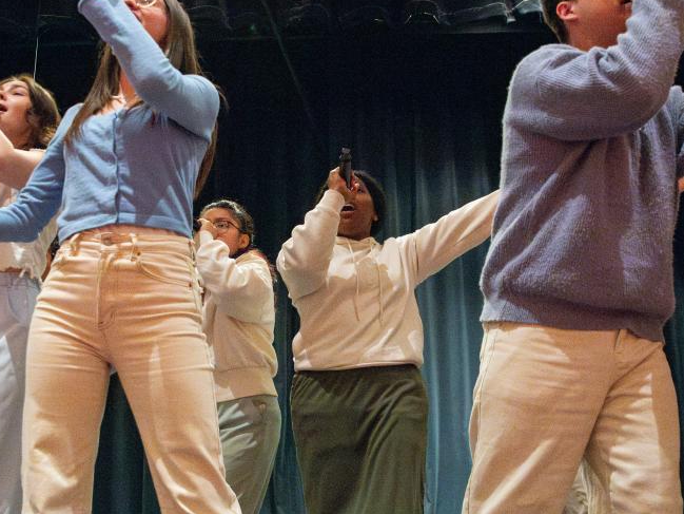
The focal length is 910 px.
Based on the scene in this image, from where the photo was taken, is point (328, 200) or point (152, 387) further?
point (328, 200)

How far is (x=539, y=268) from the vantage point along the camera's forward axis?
60.0 inches

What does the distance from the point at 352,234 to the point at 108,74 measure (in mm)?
1107

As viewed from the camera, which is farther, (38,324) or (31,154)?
(31,154)

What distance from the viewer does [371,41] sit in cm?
642

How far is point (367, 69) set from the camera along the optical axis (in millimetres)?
6560

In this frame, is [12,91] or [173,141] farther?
[12,91]

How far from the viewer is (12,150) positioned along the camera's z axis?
202 centimetres

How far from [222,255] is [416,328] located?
0.63m

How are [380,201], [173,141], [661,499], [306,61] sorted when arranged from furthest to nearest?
[306,61]
[380,201]
[173,141]
[661,499]

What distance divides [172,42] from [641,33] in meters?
0.96

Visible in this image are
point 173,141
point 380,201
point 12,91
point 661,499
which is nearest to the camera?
point 661,499

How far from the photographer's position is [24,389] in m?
1.90

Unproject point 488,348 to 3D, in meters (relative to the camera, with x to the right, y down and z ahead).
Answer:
(0.26, 0.16, 1.58)

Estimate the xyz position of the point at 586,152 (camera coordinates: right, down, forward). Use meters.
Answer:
(0.43, -0.18, 1.59)

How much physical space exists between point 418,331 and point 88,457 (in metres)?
1.24

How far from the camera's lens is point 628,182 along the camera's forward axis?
1576 mm

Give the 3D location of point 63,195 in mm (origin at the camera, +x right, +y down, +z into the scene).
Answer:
(-558, -122, 1816)

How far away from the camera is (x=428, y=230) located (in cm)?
275

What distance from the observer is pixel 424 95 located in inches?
257

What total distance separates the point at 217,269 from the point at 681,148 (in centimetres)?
146

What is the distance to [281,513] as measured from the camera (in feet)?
18.5

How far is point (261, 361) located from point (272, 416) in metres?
0.18
